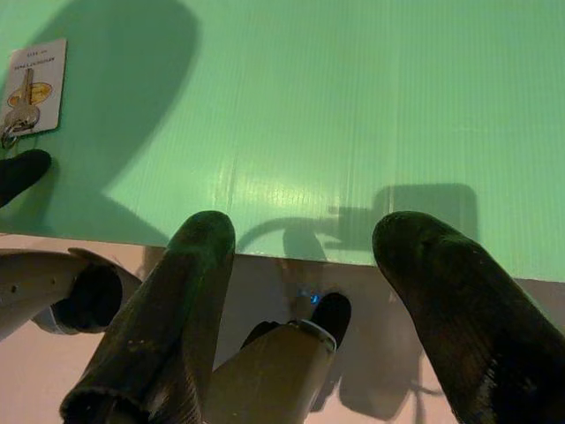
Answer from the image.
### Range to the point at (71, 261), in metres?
0.416 m, roughly.

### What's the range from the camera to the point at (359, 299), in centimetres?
It's 69.9 cm away.

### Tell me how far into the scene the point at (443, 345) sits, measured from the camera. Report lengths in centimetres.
About 7.2 cm.

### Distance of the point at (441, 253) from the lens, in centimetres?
Close to 7.3 cm.

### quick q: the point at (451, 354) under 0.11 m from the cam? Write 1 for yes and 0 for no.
1

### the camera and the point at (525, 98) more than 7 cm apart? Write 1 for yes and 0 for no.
1

